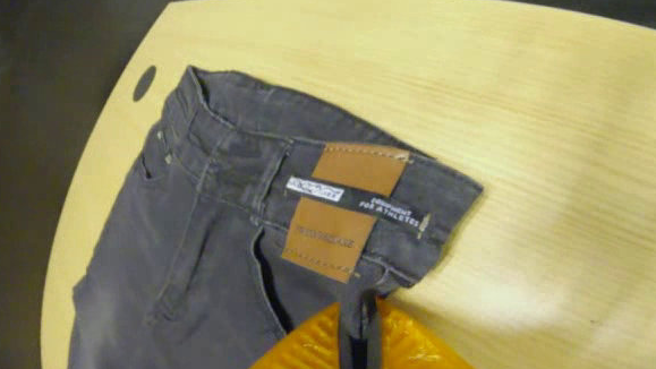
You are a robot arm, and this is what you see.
**I want the depth gap: how far behind the worktop at (593, 194) is the waist at (309, 160)? Give it in inches.**
3.1

**How much is the distance from the waist at (309, 160) to the worktop at (593, 194)? Give it in inches.**
5.3

**Tell me how far into the scene pixel (214, 219) sits, measured from the camera. Give it in inches.**
8.7

**When you look at this picture and think about how far things are from the camera, which would you say is nearer, pixel (522, 119) or pixel (181, 208)?**
pixel (522, 119)

